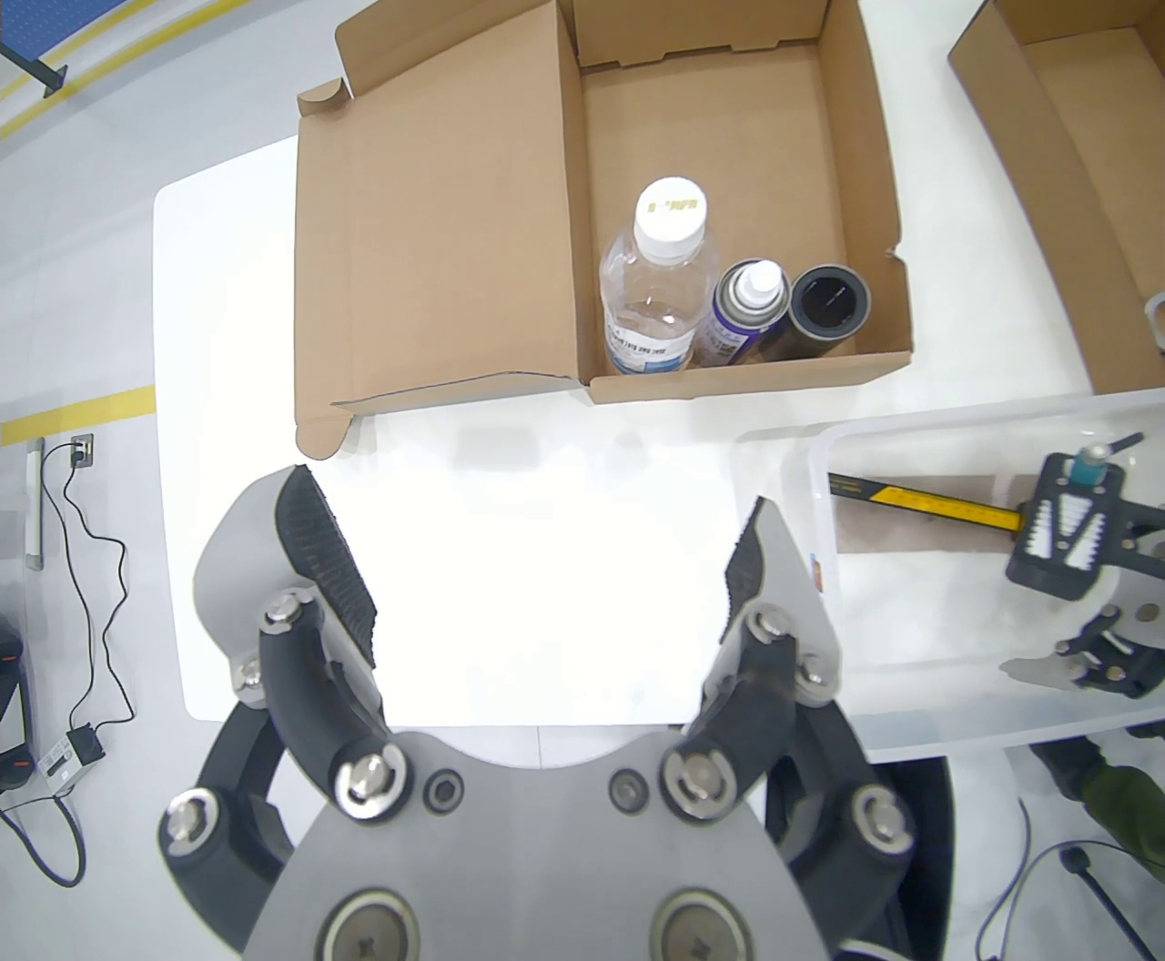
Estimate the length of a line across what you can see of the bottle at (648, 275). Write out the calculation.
True size ≈ 6.2 cm
Edges: (600, 275), (717, 275)
Size in pixels = 717 - 600 = 117 px
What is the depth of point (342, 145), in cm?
39.1
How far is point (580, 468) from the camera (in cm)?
37.1
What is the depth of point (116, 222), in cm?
144.4
